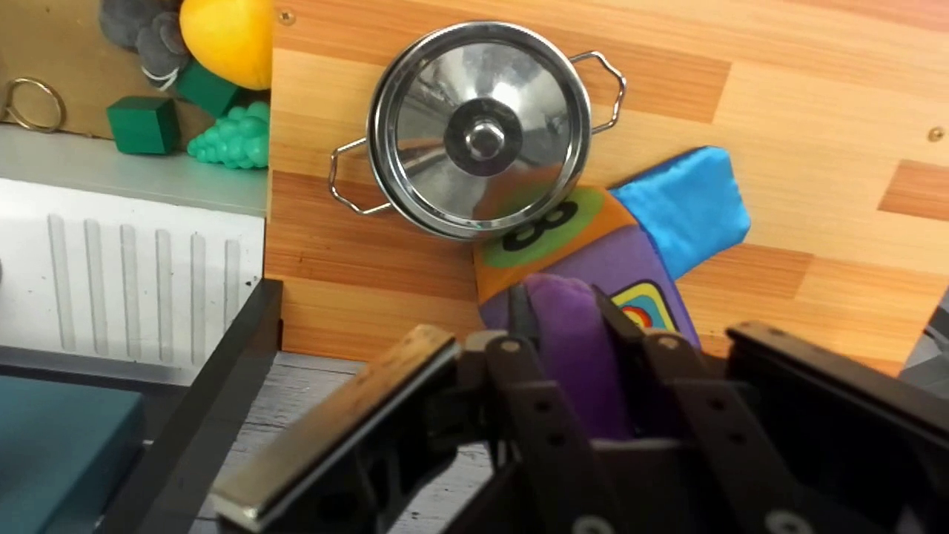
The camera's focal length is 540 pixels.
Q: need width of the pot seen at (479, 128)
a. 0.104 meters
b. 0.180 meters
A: a
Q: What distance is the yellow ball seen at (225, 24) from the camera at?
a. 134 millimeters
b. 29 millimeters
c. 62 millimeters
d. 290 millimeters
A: d
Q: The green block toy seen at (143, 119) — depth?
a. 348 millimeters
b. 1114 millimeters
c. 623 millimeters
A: a
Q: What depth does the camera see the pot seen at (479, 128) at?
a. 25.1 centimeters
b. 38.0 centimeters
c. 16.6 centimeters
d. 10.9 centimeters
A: a
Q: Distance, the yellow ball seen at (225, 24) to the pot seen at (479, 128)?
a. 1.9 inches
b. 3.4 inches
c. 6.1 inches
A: c
